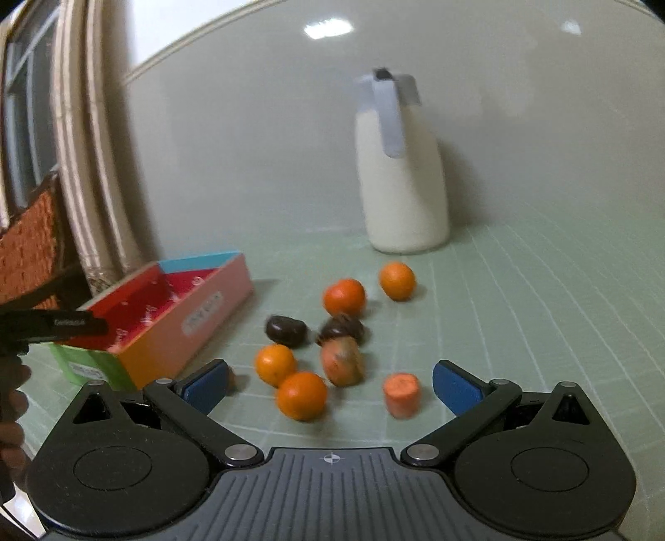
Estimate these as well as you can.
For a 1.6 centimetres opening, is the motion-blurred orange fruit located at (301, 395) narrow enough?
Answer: No.
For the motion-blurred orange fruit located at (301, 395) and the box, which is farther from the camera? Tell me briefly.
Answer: Probably the box.
